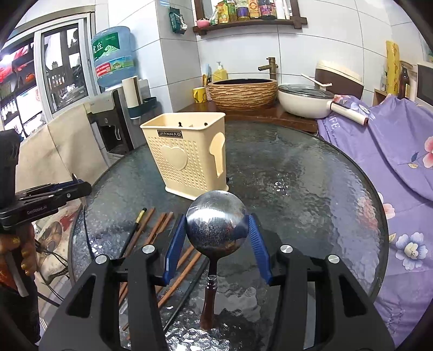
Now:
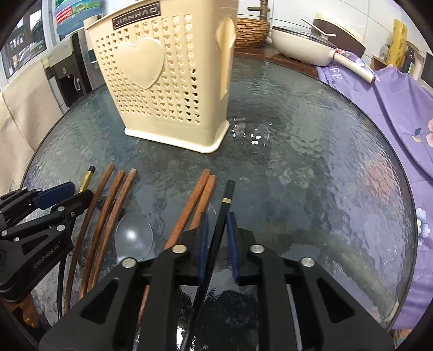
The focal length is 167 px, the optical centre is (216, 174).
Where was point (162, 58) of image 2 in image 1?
[186, 158]
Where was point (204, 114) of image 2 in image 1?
[208, 186]
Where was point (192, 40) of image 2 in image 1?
[198, 153]
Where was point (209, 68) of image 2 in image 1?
[208, 166]
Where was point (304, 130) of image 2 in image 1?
[280, 188]
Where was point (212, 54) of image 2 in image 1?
[208, 159]
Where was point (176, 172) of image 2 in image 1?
hidden
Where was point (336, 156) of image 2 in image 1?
[301, 204]
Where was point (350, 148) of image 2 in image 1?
[318, 197]
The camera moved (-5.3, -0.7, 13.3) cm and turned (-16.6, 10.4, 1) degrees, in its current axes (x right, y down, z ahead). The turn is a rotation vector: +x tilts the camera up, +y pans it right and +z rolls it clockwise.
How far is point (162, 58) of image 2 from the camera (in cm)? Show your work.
In image 1: (186, 158)
Lens distortion: too large to triangulate
Depth: about 10.0 cm
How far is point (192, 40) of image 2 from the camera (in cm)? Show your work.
In image 1: (198, 153)
Lens distortion: too large to triangulate
Depth: about 8.4 cm
